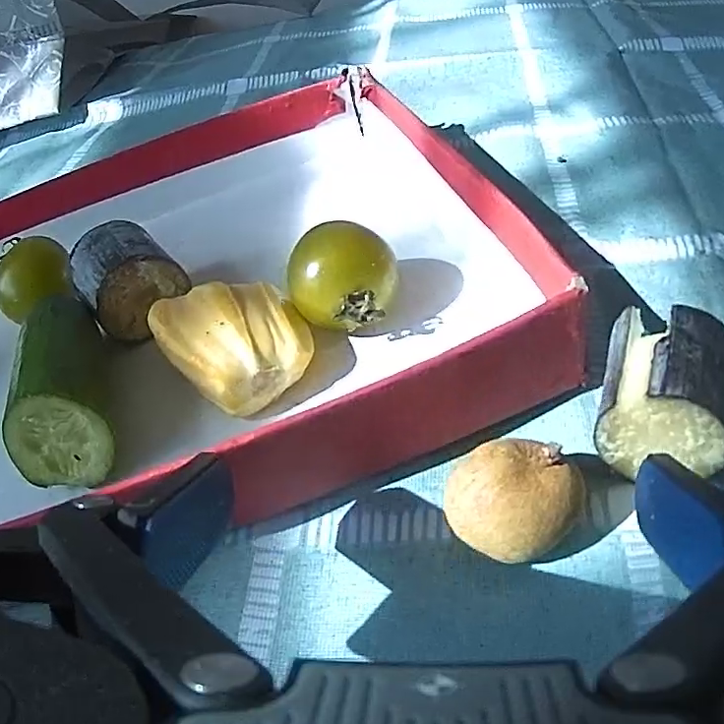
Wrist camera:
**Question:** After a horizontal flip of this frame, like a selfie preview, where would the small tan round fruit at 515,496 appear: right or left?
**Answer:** left

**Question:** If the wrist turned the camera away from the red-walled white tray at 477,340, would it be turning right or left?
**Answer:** left

